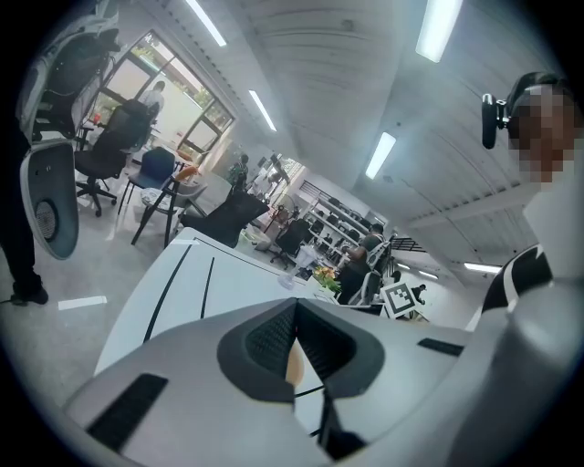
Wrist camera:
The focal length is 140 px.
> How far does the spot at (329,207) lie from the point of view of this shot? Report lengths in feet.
11.4
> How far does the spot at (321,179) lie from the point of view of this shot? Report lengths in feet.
12.9
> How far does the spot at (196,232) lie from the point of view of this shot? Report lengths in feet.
1.4
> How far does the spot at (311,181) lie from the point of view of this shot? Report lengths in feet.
13.1
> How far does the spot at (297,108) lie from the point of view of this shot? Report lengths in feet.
7.2
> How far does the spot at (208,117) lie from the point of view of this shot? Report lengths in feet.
9.1
